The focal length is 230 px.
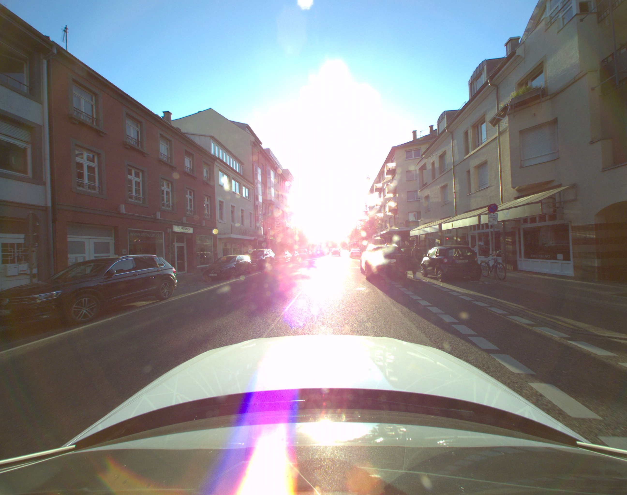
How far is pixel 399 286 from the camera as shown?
9.12 m

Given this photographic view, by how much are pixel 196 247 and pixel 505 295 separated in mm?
18538

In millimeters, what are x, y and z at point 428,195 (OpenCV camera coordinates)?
(11308, -5145, 23962)

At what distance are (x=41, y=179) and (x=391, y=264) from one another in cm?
1401

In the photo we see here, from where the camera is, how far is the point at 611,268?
8.52 metres

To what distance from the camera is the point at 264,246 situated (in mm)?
33682

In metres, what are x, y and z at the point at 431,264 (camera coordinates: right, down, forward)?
(5.34, 0.84, 11.00)

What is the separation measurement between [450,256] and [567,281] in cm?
376

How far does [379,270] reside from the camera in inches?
416

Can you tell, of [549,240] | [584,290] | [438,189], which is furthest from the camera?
[438,189]

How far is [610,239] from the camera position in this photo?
28.0 ft

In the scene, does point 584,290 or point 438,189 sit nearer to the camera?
point 584,290

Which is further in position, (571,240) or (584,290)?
(571,240)

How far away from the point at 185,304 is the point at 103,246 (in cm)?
759

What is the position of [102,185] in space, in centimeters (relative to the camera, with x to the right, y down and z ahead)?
(-1013, -280, 1105)

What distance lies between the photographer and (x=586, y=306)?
5489mm

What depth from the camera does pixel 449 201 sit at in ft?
62.6

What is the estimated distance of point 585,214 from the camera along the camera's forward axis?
8661 millimetres

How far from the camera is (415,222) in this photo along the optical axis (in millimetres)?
34589

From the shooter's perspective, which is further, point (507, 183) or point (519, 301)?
point (507, 183)

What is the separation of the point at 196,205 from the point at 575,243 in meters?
21.6

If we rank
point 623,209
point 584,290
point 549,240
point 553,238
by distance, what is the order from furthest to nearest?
1. point 553,238
2. point 549,240
3. point 623,209
4. point 584,290

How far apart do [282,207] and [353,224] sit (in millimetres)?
20874
